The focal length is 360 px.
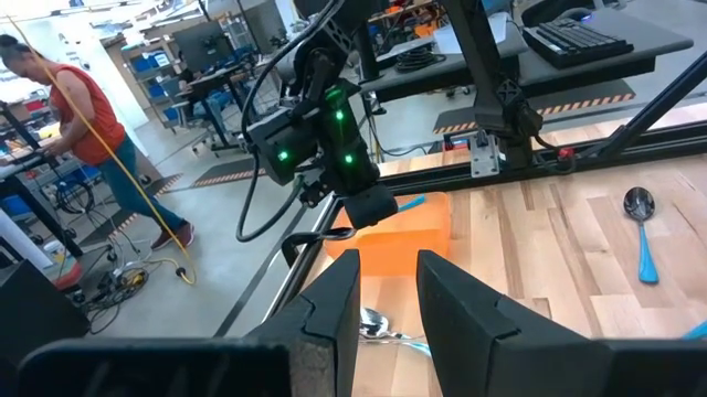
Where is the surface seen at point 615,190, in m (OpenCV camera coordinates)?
(0.399, -0.018, 0.546)

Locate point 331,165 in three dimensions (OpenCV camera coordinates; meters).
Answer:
(-0.032, -0.046, 0.463)

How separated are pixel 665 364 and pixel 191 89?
15.063 feet

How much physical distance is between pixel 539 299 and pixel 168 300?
2.389 meters

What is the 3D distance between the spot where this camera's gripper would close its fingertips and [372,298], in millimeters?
428

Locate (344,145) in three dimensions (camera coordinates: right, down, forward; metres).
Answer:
(-0.016, -0.071, 0.445)

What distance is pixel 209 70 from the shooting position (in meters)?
4.111

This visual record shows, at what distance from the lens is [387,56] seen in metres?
1.125

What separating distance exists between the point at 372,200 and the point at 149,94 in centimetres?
591.1

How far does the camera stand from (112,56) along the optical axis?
4.867 meters

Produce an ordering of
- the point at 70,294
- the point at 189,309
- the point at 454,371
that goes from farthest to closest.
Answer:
the point at 70,294, the point at 189,309, the point at 454,371

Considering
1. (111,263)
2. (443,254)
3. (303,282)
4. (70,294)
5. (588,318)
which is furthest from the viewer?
(111,263)

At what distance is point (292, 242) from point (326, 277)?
0.594m

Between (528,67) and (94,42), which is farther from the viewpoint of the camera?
(94,42)

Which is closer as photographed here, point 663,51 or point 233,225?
point 663,51

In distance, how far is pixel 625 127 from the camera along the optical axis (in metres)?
0.566

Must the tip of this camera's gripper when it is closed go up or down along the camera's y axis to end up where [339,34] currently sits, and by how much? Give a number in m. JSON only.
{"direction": "up", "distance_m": 0.207}

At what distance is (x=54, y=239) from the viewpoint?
119.52 inches

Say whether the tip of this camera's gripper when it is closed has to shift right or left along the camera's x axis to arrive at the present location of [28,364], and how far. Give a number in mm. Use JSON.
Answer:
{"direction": "left", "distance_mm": 42}

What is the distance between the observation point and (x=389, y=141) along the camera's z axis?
3233mm

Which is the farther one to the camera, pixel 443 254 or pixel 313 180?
pixel 443 254

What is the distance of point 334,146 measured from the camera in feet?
1.459

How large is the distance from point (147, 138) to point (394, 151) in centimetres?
404.2

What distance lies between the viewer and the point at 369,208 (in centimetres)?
43.4

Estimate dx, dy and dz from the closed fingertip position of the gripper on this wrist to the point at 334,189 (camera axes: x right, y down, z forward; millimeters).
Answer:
(-40, -36, 365)

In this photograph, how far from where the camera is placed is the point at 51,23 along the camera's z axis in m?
4.290

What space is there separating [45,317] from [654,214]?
106.56 inches
